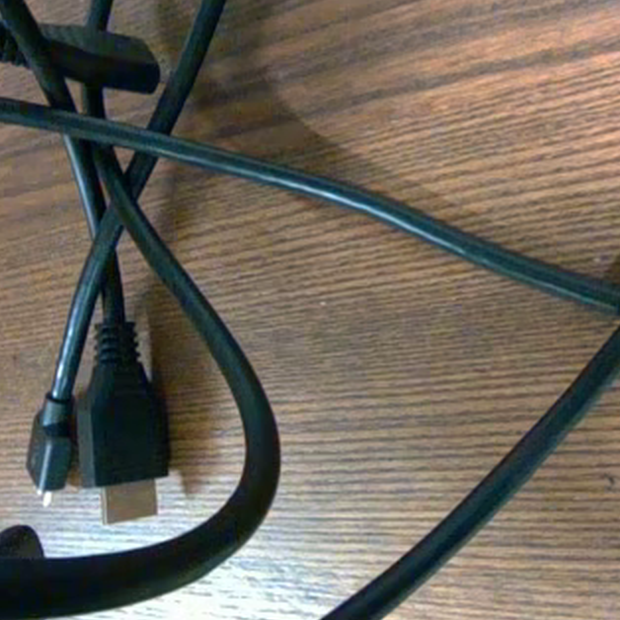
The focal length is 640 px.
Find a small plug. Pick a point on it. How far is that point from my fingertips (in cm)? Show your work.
Where the fingertips would meet: at (360, 576), depth ≈ 9.5 cm
Small plug: at (48, 461), depth ≈ 17.8 cm
Forward = object depth − fingertip depth = 17.8 − 9.5 = 8.3 cm
Right of the fingertips ≈ -8.8 cm
Down from the fingertips ≈ -0.1 cm
Distance = √(forward² + right² + down²) = √(8.3² + (-8.8)² + (-0.1)²) = 12.1 cm
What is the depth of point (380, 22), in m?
0.150
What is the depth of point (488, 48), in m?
0.139
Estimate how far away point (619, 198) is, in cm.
12.8
